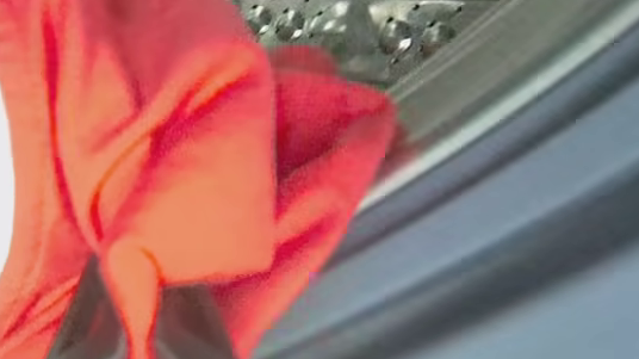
1. In three-dimensional space, how far apart are the grey door seal near [587, 208] and the point at [559, 147] (inches)? If it isn't there, say not visible.
0.5 inches
2. Calculate the distance from the point at [590, 171] to the point at [469, 215]. I need it in inches.
0.9 inches
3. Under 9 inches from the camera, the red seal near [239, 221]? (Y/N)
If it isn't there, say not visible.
not visible
4. Estimate, in the real 3D scene, the distance from the point at [461, 144] to the point at [508, 88]. I need it in inches.
0.5 inches
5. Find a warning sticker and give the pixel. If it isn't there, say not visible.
not visible
